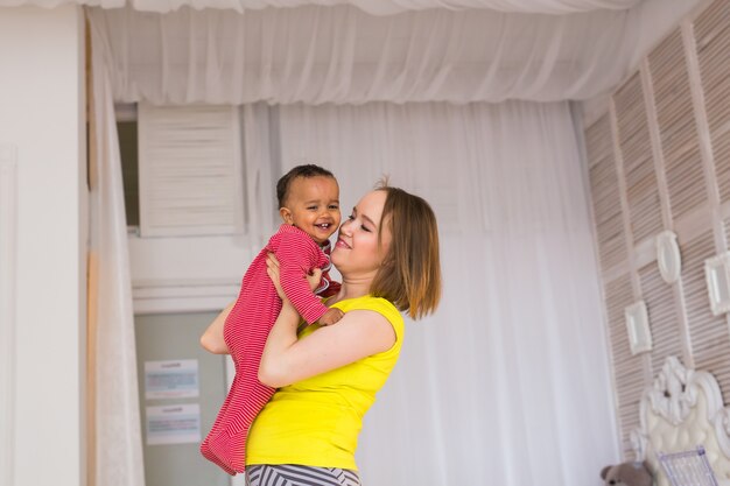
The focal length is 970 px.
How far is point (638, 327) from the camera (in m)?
4.156
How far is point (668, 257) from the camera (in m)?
3.862
